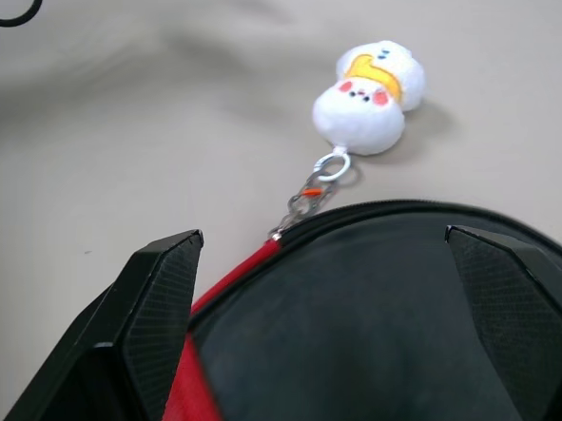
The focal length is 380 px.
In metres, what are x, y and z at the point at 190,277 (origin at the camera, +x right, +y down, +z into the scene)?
(-0.022, 0.017, 0.094)

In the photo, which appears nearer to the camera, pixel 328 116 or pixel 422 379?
pixel 422 379

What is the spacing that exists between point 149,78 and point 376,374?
0.778 feet

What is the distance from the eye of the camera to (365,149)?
0.216m

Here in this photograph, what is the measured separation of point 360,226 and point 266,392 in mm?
86

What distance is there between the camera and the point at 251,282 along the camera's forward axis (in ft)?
0.555

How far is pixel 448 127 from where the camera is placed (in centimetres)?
23.3

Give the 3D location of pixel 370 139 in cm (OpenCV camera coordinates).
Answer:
(5.0, -4.0, 21.1)

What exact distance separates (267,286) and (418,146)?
12.8cm

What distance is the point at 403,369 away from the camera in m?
0.148

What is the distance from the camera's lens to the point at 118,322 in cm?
6.1

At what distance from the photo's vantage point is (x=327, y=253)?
0.579 ft

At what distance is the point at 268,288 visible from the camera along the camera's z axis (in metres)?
0.168

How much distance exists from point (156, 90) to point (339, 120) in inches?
5.21

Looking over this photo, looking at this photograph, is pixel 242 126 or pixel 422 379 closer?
pixel 422 379

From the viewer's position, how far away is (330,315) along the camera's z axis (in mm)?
162

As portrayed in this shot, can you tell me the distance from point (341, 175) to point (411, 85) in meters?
0.066

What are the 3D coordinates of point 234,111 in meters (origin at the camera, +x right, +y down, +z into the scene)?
(-0.030, -0.064, 0.245)

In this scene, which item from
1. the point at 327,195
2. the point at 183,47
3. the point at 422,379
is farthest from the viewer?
the point at 183,47

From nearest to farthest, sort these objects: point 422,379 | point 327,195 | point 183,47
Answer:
point 422,379 → point 327,195 → point 183,47

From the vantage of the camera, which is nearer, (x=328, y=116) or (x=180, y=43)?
(x=328, y=116)

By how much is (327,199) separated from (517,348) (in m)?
0.139

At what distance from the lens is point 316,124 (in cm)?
21.9
